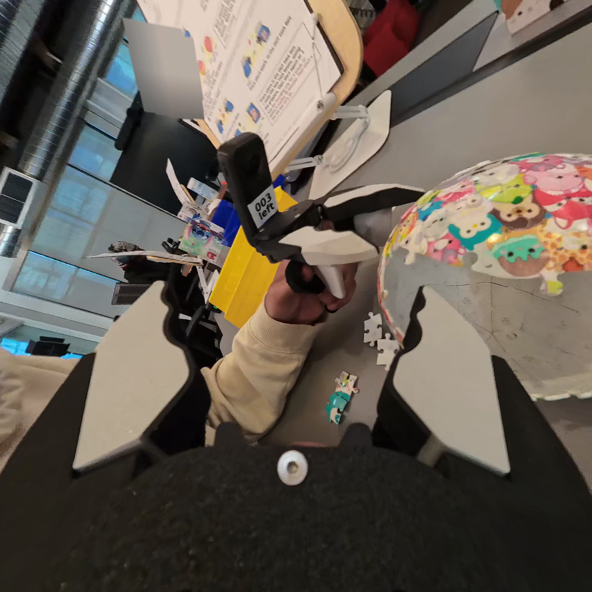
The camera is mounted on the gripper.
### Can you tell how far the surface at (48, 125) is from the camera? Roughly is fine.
11 ft

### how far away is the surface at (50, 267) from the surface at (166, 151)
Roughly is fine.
10 ft

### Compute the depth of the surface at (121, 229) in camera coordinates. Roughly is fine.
15 ft

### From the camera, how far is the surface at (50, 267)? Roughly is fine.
14 ft

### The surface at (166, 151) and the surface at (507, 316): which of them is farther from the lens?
the surface at (166, 151)

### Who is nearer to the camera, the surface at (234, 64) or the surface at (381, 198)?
the surface at (381, 198)

